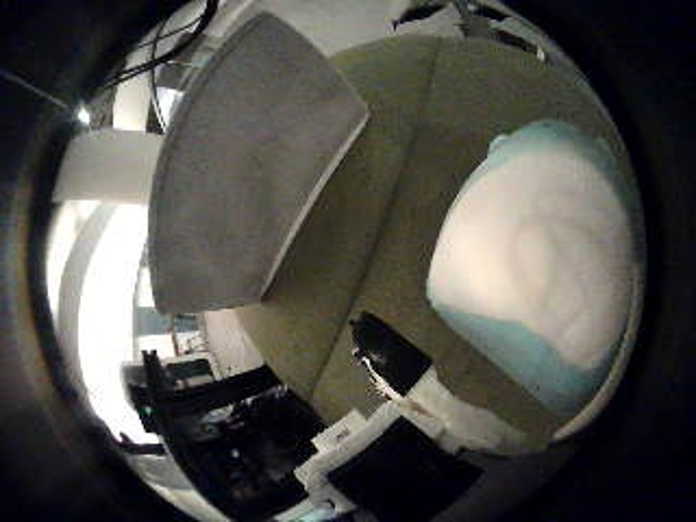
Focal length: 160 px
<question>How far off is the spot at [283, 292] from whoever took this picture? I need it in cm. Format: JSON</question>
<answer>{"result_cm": 23}</answer>
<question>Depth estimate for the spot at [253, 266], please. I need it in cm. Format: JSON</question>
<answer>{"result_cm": 19}</answer>
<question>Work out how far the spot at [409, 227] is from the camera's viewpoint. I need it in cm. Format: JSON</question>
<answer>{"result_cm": 14}</answer>
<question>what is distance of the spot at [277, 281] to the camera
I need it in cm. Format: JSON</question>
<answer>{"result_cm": 24}</answer>
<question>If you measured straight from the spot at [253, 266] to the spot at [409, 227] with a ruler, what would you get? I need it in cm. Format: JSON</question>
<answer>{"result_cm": 19}</answer>
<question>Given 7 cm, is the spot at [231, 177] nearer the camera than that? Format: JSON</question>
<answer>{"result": false}</answer>
